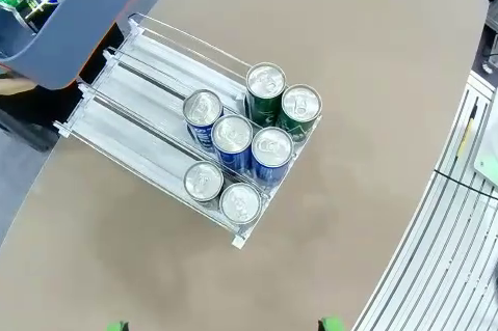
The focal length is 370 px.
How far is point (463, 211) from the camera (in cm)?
69.8
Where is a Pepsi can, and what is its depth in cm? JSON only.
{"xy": [204, 107], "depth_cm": 46.2}
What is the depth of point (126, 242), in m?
0.60
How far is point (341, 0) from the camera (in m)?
0.62
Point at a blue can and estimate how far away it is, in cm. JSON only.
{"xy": [231, 132], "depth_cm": 45.6}
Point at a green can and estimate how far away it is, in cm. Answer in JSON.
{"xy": [266, 80], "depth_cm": 46.1}
